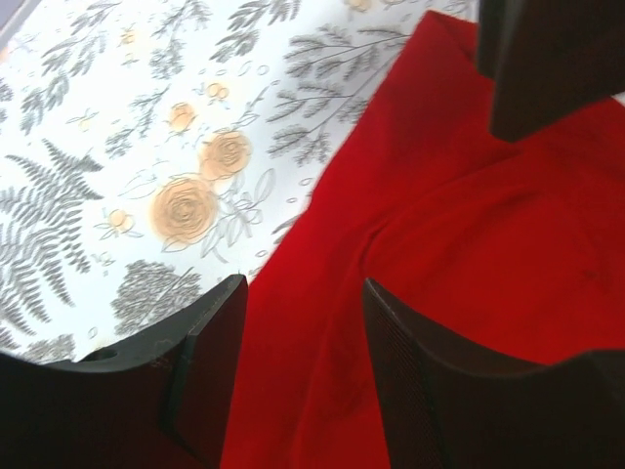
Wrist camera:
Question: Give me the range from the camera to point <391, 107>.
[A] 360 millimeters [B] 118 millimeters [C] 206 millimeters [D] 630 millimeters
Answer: C

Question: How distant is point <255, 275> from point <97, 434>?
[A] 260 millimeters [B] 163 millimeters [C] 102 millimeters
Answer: B

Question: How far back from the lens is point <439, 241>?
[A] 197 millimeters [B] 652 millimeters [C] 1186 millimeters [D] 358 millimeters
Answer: A

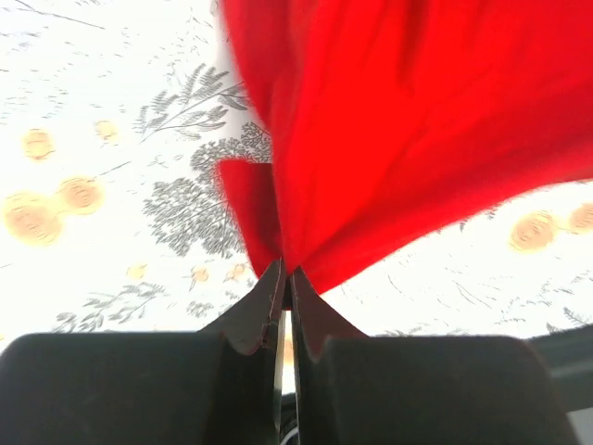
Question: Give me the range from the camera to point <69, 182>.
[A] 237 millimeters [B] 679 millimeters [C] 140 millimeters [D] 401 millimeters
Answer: A

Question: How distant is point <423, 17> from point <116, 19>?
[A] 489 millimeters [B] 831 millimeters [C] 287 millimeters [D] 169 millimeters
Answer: D

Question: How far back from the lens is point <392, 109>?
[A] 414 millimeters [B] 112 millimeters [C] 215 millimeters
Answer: C

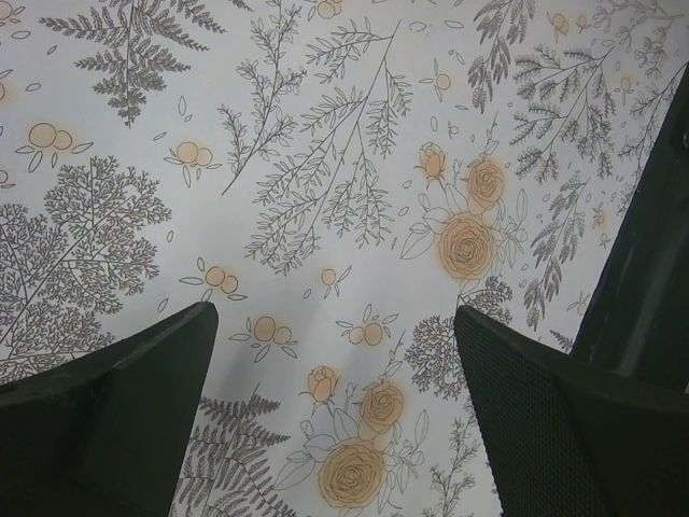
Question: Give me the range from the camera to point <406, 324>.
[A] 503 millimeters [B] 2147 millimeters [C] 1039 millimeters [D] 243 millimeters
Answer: D

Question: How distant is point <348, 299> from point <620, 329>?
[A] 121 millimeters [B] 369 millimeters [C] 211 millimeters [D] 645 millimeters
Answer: C

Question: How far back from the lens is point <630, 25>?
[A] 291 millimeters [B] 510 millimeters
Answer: A

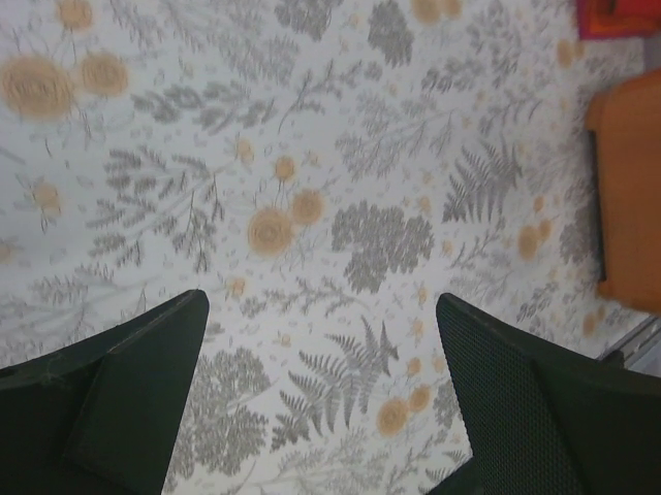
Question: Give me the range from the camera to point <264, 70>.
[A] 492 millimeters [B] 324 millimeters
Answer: B

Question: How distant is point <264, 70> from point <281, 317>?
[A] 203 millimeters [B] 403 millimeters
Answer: A

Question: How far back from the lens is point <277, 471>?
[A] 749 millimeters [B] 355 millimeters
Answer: B

